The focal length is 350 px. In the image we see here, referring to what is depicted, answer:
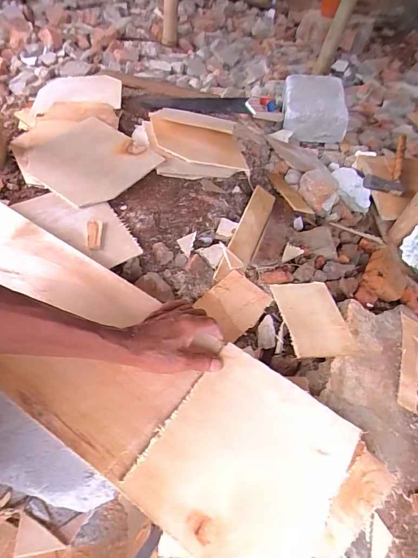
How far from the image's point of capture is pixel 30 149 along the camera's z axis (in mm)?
752

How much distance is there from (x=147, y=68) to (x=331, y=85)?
0.69m

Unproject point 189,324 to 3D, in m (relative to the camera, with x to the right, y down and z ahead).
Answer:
(-0.024, 0.056, 0.435)

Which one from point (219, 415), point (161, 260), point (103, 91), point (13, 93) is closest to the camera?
point (219, 415)

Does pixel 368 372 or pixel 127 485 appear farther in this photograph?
pixel 368 372

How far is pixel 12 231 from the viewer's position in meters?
0.57

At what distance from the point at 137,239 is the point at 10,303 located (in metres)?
0.34

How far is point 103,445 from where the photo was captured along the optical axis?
1.248ft

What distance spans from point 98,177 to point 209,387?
499 mm

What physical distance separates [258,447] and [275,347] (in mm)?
207

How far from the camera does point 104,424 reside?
39.5 centimetres

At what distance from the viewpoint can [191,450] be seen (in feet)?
1.26

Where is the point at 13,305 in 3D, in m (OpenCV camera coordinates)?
(-0.188, 0.026, 0.336)

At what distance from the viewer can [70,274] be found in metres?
0.53

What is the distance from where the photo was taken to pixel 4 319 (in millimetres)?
327

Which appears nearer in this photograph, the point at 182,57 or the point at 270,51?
the point at 182,57

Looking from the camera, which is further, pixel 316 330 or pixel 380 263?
pixel 380 263

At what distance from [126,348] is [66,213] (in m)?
0.38

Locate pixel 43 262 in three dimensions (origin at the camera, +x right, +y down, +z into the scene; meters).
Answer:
(-0.258, -0.026, 0.543)

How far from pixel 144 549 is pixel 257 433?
173 mm

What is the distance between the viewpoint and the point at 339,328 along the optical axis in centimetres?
60.8

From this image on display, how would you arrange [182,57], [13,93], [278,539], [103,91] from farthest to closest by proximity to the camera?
[182,57] > [13,93] > [103,91] > [278,539]

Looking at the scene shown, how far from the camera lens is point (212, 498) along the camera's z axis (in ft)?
1.16
